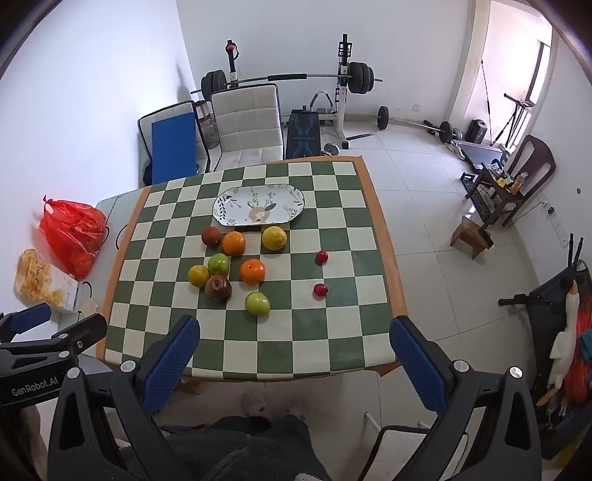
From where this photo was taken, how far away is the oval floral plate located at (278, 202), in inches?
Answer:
approx. 26.8 in
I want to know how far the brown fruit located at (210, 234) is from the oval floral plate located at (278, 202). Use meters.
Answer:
approx. 0.224 m
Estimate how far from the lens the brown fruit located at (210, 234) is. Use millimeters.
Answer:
approx. 598 mm
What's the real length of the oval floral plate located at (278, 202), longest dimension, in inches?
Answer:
approx. 11.2 in
